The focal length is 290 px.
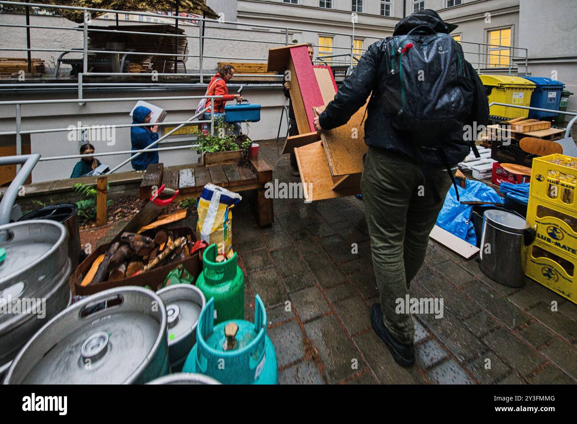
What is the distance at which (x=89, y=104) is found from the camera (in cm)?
622

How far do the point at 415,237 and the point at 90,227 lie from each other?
11.1 feet

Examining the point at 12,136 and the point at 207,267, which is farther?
the point at 12,136

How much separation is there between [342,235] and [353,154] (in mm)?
1235

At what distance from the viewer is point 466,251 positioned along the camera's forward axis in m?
3.01

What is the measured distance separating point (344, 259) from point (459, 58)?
76.7 inches

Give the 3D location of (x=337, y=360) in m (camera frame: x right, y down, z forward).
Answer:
(0.32, 0.97, 1.86)

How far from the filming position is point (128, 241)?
2.29m

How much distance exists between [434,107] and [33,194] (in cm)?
407

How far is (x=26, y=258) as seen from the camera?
46.5 inches

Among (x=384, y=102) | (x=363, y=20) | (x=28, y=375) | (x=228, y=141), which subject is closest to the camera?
(x=28, y=375)

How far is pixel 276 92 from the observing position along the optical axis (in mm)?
8211

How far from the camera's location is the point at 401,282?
72.2 inches

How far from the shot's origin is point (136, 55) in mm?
7762

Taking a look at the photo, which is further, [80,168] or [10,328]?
[80,168]

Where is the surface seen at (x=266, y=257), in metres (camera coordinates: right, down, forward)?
(-0.22, 0.47, 2.98)

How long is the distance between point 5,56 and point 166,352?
1512 centimetres

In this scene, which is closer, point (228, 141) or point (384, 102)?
point (384, 102)

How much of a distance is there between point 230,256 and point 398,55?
63.7 inches

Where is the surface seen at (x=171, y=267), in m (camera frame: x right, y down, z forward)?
(-0.85, 0.41, 2.08)

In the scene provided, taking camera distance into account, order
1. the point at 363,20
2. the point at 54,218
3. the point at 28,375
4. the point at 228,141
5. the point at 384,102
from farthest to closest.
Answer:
1. the point at 363,20
2. the point at 228,141
3. the point at 54,218
4. the point at 384,102
5. the point at 28,375

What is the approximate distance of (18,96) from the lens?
5.66 metres

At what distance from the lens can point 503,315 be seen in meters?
2.23
